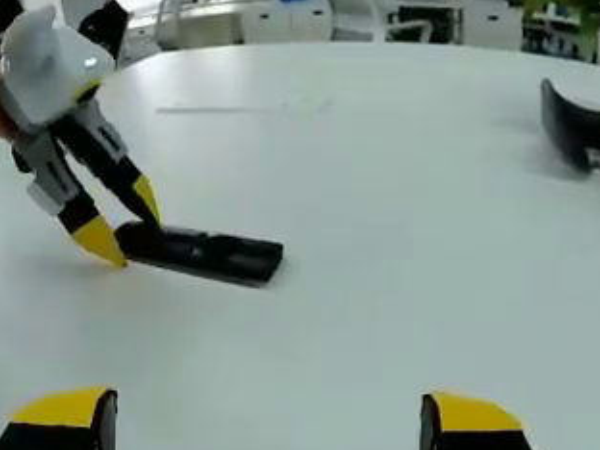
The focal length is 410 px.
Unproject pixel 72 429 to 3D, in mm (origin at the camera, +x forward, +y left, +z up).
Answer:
(78, 53, -51)

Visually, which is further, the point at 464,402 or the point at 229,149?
the point at 229,149

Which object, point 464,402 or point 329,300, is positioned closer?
point 464,402

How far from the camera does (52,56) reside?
0.210 metres

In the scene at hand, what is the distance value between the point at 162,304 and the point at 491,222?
10.50 inches

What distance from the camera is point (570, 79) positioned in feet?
2.220

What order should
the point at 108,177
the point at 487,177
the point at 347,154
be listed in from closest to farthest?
the point at 108,177 < the point at 487,177 < the point at 347,154

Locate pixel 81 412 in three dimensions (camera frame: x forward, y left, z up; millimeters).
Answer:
(85, 54, -49)

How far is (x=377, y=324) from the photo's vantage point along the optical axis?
0.243 m

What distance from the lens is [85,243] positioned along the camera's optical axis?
0.278 meters

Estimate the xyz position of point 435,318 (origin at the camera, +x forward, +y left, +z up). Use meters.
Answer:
(0.241, -0.085, -0.059)

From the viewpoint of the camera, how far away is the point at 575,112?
0.365 meters

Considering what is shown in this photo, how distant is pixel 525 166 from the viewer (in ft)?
1.274

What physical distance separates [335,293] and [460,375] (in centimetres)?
10.0

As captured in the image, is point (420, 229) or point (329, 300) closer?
point (329, 300)

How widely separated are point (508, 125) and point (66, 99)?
0.504 metres

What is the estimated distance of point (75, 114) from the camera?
0.281 m

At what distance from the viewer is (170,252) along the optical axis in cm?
30.0

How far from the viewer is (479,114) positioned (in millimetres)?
518

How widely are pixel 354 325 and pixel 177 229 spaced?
0.165 metres

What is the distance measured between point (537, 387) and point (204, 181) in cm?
35.3

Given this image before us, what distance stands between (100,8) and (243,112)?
6.249 feet

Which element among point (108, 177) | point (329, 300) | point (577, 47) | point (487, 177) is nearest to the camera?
point (329, 300)
